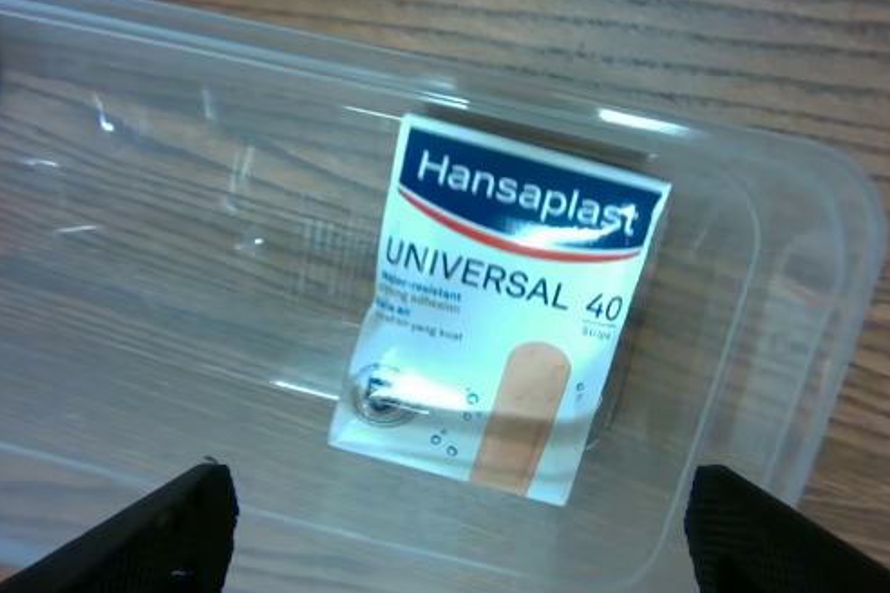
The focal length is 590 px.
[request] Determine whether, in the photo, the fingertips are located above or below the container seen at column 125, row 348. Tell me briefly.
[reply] The fingertips appear below the container seen at column 125, row 348 in the photo.
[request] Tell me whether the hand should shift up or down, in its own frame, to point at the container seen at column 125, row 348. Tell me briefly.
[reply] Move the gripper down.
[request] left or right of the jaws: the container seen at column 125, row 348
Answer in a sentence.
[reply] For alignment with the container seen at column 125, row 348, the direction of travel is left.
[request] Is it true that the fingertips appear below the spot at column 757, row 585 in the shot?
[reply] No.
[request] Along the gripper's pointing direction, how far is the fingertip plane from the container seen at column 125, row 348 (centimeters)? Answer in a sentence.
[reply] Counting only the direction the gripper points, the container seen at column 125, row 348 is ahead of the jaw tips by 13.3cm.
